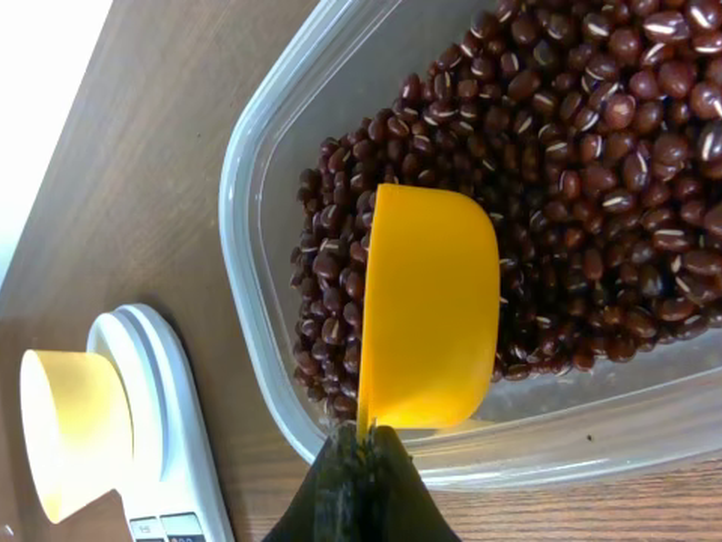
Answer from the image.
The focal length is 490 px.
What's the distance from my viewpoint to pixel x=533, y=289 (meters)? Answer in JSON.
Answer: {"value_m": 0.132}
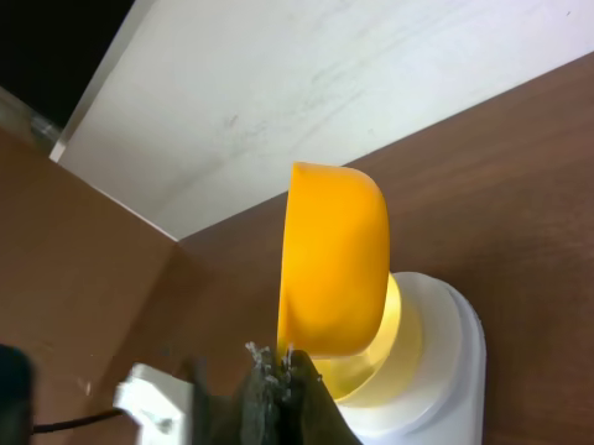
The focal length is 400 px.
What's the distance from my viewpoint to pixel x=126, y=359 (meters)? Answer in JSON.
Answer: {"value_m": 0.852}
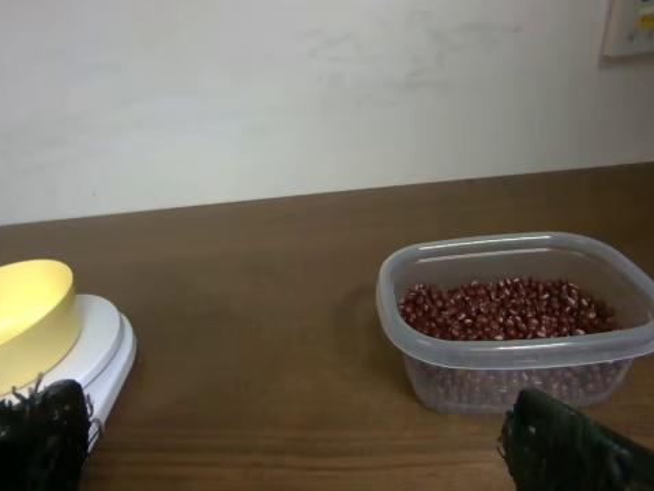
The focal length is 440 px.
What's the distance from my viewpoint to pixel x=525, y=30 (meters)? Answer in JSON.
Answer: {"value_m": 0.525}
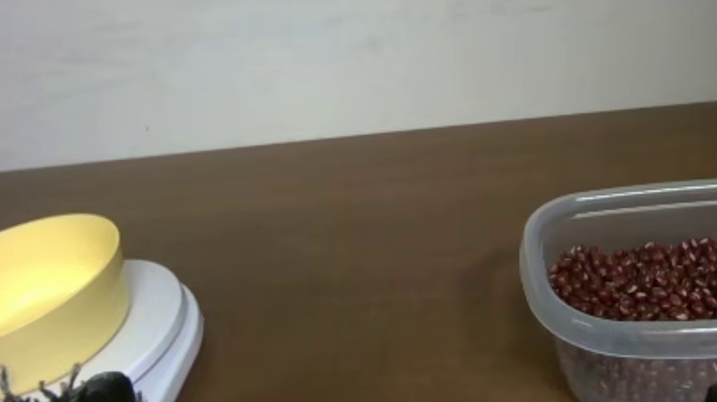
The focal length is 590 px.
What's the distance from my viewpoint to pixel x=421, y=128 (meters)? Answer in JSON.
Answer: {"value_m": 0.624}
